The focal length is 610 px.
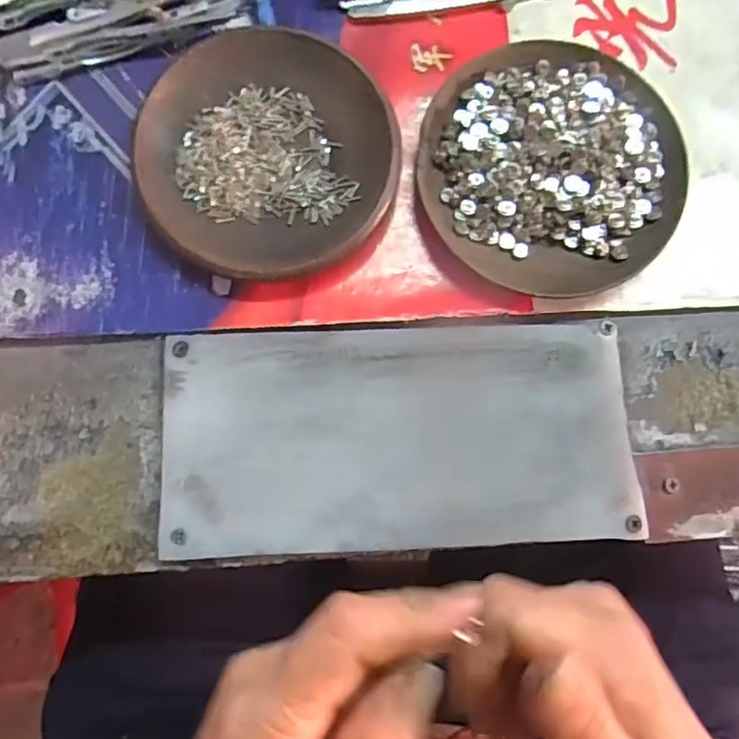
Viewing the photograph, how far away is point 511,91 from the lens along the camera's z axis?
0.271 meters

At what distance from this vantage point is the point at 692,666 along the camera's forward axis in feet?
1.163

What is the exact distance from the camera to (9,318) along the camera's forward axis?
0.877 feet

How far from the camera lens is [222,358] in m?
0.262

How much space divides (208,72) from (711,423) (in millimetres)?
274

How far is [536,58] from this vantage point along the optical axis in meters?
0.277

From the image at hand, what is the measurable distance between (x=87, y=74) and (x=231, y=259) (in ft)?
0.387

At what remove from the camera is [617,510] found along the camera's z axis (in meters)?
0.253

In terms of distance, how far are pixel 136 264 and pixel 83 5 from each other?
4.73 inches

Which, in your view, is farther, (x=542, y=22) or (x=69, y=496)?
(x=542, y=22)

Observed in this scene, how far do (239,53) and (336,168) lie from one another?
6.9 cm

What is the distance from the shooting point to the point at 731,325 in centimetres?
27.5

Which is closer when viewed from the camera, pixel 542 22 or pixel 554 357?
pixel 554 357

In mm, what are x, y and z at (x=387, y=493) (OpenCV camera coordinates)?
(8, 52, 255)

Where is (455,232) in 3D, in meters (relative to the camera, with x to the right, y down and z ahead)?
(0.038, -0.060, 0.267)

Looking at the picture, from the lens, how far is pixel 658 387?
27.1 cm

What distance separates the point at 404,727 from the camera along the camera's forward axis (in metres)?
0.186

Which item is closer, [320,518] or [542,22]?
[320,518]

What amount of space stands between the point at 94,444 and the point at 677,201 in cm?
27.6

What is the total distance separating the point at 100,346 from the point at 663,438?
0.825 ft

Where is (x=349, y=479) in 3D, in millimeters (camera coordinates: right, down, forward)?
(-8, 46, 256)
